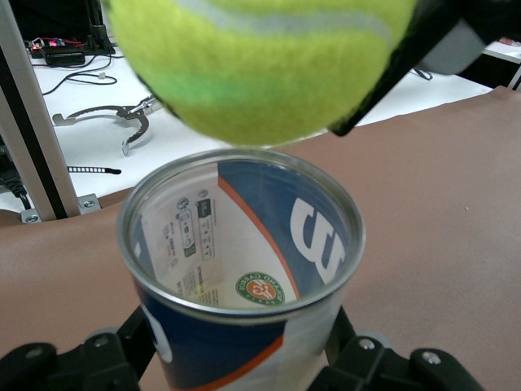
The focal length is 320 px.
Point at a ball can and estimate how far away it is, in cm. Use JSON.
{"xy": [245, 269], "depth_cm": 17.1}
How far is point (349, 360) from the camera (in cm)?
10.0
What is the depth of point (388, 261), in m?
0.37
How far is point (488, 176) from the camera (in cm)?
54.8
